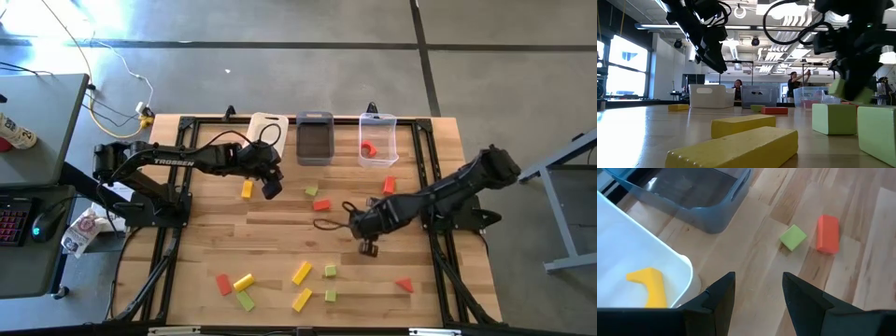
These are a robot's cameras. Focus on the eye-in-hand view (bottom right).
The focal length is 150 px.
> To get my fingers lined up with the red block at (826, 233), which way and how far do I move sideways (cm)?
11.8 to the right
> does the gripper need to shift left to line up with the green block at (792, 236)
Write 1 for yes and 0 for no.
0
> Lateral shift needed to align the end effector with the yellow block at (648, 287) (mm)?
137 to the left
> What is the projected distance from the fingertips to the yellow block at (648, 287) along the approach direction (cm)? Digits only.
6.9
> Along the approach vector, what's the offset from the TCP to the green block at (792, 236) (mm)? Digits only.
134
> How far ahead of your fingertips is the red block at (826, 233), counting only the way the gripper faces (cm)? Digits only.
14.3
